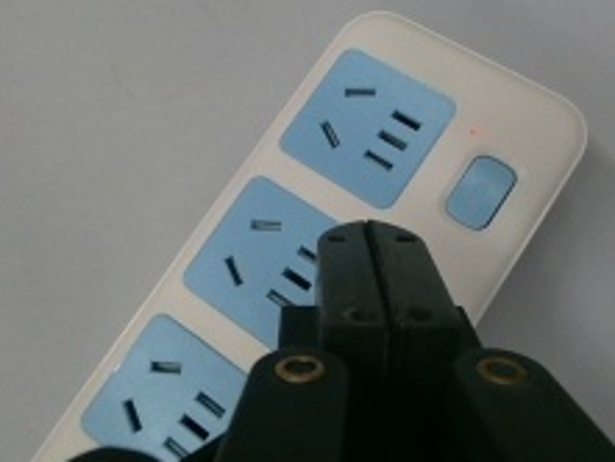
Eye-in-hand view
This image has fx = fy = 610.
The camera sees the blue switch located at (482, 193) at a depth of 14 centimetres.
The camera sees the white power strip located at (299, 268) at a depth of 15 centimetres.
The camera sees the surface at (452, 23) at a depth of 19 centimetres.
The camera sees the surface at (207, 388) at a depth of 14 centimetres.
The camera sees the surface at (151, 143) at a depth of 19 centimetres.
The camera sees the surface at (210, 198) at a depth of 19 centimetres.
